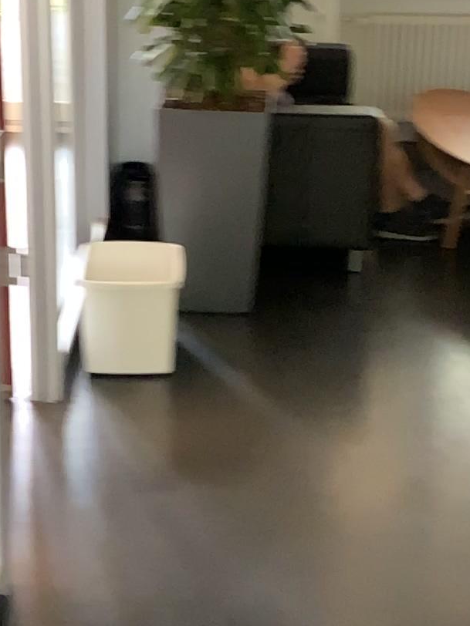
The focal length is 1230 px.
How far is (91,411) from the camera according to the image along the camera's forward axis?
366 cm

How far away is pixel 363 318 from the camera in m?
4.37

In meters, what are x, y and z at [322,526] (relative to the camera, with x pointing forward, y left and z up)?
(3.07, -0.22, -0.52)

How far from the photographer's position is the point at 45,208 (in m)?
3.54

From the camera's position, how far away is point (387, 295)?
458cm

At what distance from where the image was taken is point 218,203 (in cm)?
425

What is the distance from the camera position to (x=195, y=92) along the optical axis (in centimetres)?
411

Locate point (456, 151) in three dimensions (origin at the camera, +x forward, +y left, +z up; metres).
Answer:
(4.76, -0.86, 0.63)

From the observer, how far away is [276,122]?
4562 millimetres

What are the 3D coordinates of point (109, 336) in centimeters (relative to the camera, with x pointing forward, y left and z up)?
(381, 39, -7)

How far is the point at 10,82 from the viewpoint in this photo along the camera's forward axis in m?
3.20

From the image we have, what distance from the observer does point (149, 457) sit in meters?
3.40
